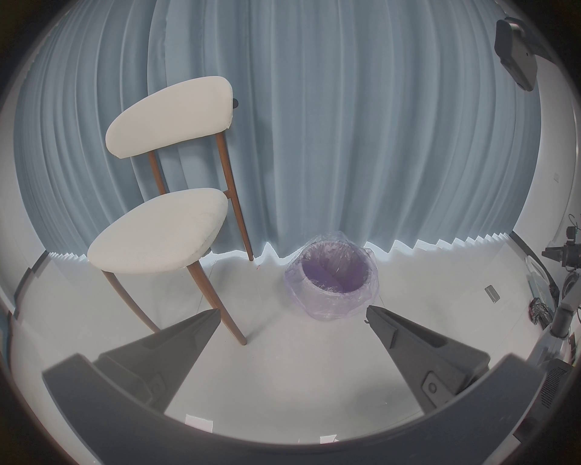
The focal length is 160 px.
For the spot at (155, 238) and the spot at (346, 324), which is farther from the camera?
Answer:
The spot at (346, 324)
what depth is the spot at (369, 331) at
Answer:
49.6 cm
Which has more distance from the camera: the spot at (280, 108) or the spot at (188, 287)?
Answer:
The spot at (188, 287)
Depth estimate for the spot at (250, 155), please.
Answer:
54.2 cm
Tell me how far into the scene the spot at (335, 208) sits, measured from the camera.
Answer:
60.4 cm
